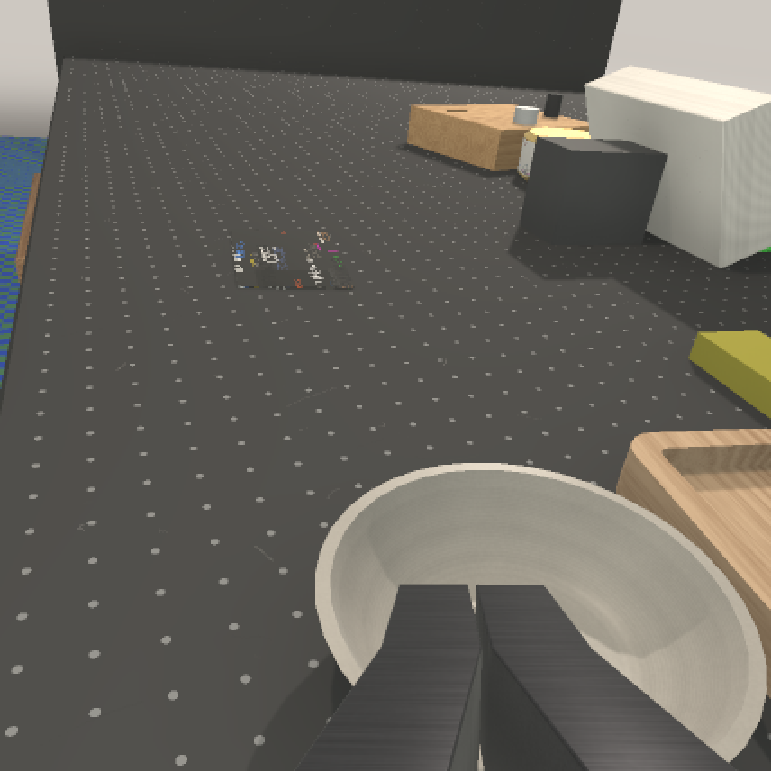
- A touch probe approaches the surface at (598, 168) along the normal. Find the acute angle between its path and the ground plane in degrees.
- 0 degrees.
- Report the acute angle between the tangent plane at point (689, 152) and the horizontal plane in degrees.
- 67 degrees.
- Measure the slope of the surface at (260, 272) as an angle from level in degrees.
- 0 degrees.
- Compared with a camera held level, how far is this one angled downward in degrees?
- 28 degrees.
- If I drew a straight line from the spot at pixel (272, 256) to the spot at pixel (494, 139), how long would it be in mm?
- 309 mm.
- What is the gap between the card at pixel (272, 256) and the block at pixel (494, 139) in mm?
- 251 mm.
